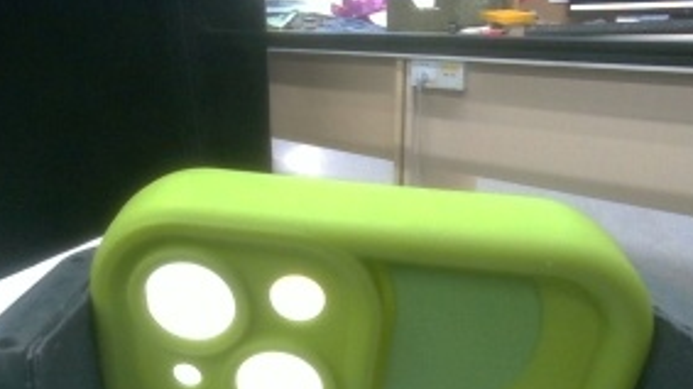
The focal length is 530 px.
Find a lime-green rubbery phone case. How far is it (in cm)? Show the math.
Pixel: (373, 341)
Edge pixels: (101, 347), (647, 347)
Size in the image = 647 − 101 = 546 px
True size ≈ 7.8 cm
Depth = focal length × true size / size in the image = 530 × 7.8 / 546 = 7.6 cm
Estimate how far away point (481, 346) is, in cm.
7.5
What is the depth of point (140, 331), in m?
0.080
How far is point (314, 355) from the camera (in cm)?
7.6
